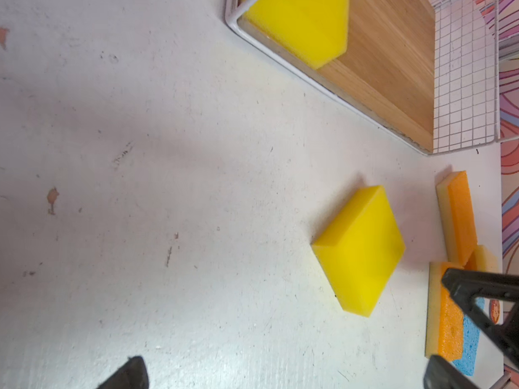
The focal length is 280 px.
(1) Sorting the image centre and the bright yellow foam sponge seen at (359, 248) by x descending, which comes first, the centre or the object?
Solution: the object
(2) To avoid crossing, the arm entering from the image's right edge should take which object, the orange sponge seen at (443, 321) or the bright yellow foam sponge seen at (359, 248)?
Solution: the orange sponge
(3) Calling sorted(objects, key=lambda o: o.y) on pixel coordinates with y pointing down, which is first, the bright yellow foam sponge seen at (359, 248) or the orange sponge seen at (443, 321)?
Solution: the bright yellow foam sponge
